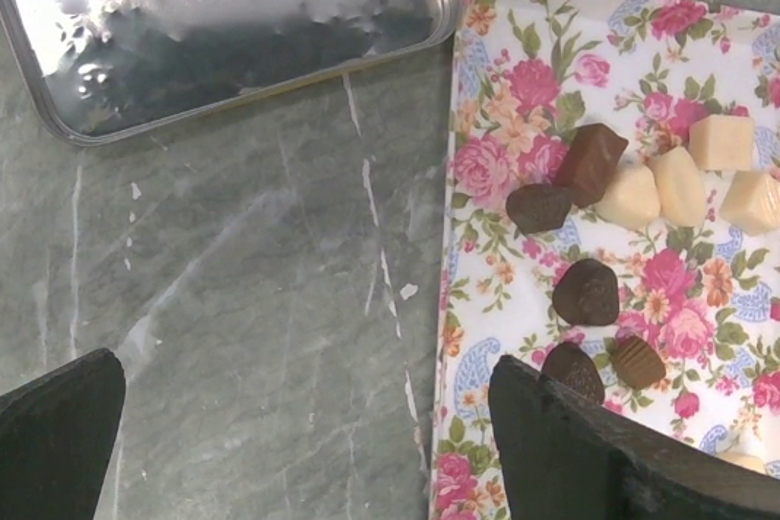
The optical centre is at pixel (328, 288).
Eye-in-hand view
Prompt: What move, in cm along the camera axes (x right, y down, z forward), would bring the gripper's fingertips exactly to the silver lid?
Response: (-6.0, -12.7, 11.2)

